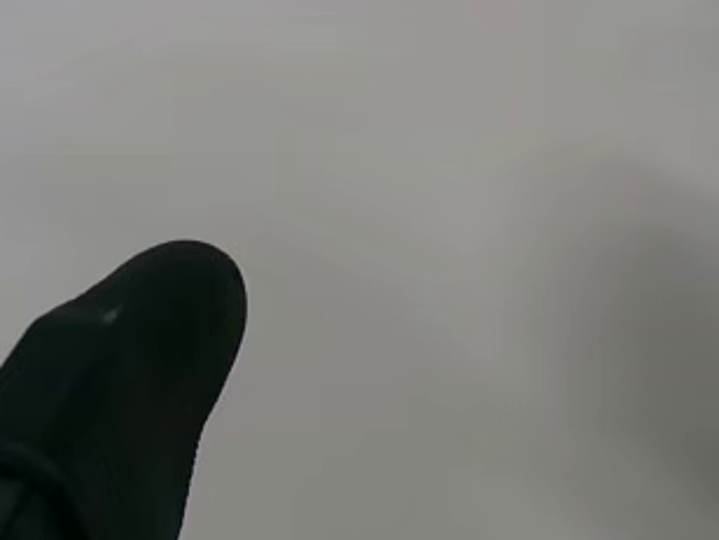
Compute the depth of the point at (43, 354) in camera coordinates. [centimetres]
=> 7.5 centimetres.
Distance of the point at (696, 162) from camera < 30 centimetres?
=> Yes.
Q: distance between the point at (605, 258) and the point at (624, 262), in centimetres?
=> approx 0.3 centimetres
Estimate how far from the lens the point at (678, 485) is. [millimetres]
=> I'd estimate 117 millimetres.
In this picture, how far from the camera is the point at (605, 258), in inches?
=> It's about 5.8 inches away.
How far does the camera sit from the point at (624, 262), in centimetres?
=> Roughly 14.5 centimetres.
